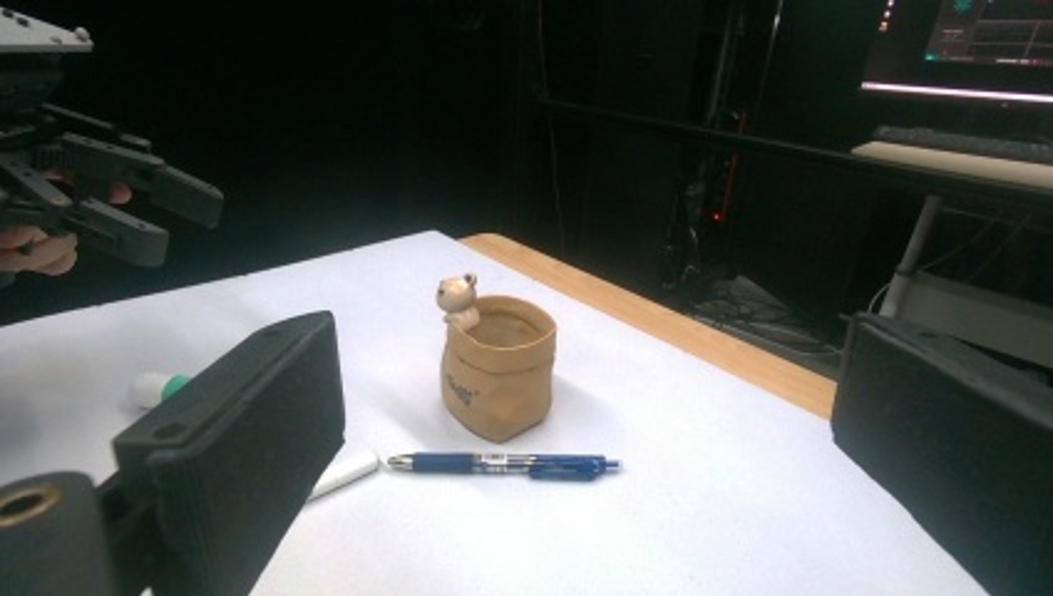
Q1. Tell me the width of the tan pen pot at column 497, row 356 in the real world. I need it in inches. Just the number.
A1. 2.9

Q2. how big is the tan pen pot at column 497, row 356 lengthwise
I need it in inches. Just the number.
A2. 4.1

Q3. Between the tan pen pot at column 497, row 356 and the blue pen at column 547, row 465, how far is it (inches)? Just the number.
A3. 3.1

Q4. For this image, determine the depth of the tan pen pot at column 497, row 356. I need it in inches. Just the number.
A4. 13.4

